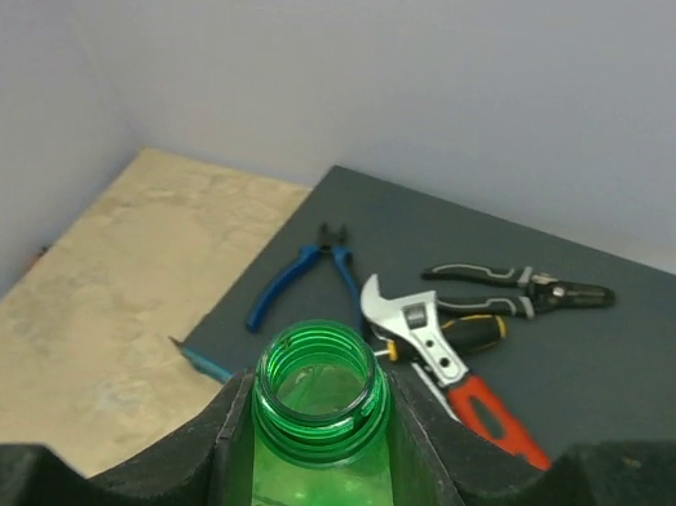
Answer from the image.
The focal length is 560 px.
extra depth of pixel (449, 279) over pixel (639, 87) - 10 centimeters
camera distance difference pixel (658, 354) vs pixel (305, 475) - 35 centimeters
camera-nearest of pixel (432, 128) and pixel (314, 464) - Pixel (314, 464)
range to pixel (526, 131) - 53 centimeters
